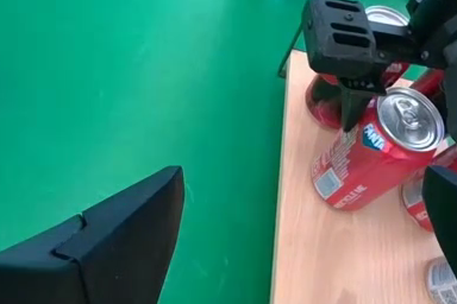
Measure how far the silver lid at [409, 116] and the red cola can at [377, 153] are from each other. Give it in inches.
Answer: 1.5 in
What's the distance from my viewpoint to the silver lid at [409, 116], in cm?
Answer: 28.6 cm
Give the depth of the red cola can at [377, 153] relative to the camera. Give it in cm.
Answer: 28.1 cm
